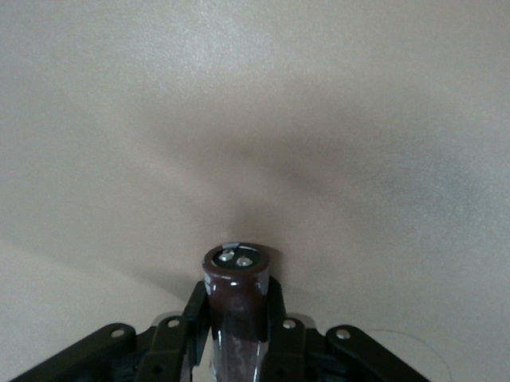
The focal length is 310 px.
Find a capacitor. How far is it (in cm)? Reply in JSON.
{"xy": [237, 299], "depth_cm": 12.8}
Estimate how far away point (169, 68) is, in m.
0.131
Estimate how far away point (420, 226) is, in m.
0.143
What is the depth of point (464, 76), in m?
0.123
